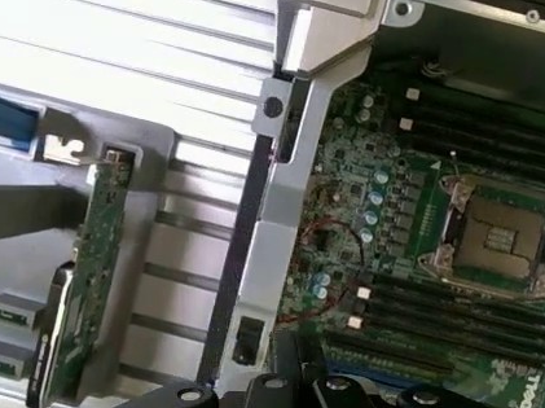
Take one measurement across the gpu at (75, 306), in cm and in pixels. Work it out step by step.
True span ≈ 16.3 cm
Opposite edges: (49, 405), (118, 150)
Apparent span = √((118 − 49)² + (405 − 150)²) = 264 px
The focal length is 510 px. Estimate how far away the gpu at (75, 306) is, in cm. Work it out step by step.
Distance = focal length × true span ÷ apparent span = 510 × 16.3 ÷ 264 = 31.5 cm
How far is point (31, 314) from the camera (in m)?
0.352
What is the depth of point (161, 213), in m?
0.379
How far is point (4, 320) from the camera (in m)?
0.347
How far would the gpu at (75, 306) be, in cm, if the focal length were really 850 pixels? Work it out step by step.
Distance = focal length × true span ÷ apparent span = 850 × 16.3 ÷ 264 = 52.5 cm
